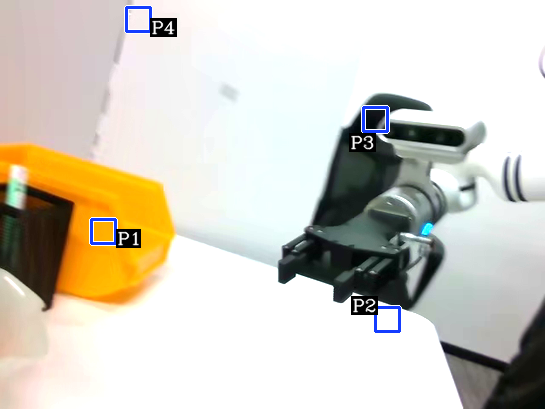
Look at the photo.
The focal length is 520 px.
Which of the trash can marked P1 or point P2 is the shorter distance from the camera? the trash can marked P1
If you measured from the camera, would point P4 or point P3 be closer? point P4
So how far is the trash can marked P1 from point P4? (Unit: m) 0.47 meters
